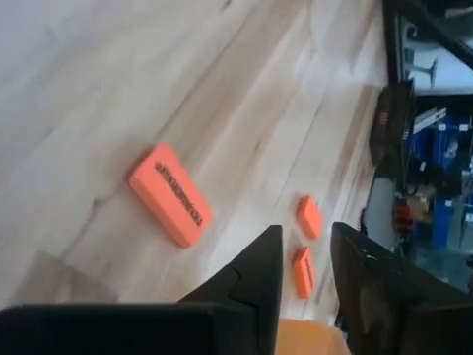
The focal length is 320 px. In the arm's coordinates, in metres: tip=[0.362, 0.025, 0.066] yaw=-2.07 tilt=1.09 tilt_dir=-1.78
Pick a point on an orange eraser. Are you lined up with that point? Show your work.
Orange eraser: pixel (162, 183)
Spot straight below the gripper: (159, 216)
Error right in the picture ~ -0.001 m
Error up in the picture ~ 0.016 m
Picture right, in the arm's axes = (cos(yaw), sin(yaw)) = (cos(-2.07), sin(-2.07)) = (-0.479, -0.878)
Picture up, in the arm's axes = (-sin(yaw), cos(yaw)) = (0.878, -0.479)
Move = error right * picture right + error up * picture up = -0.001 * (-0.479, -0.878) + 0.016 * (0.878, -0.479) = (0.015, -0.007) m
Goal = tip + move = (0.362, 0.025) + (0.015, -0.007) = (0.377, 0.018) m
Length of the move = sqrt(0.015**2 + (-0.007)**2) = 0.017 m
Lined up (within 0.02 m)? 0.017 < 0.02, so yes
